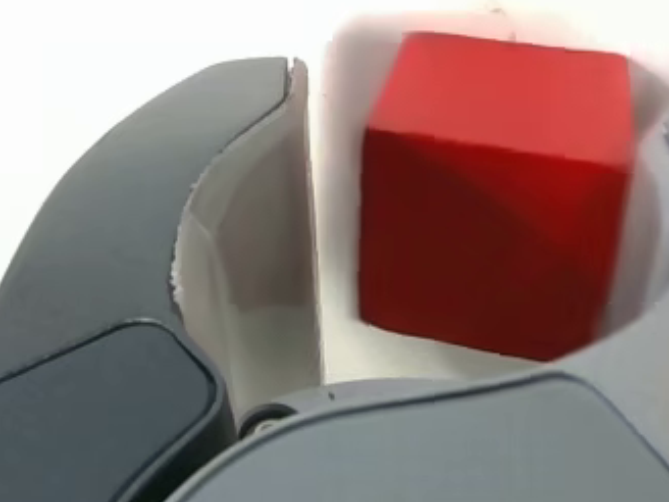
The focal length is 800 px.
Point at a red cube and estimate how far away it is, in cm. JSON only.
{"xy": [496, 141], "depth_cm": 11.6}
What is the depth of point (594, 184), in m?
0.112
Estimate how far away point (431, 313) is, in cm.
13.1
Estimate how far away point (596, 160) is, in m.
0.111
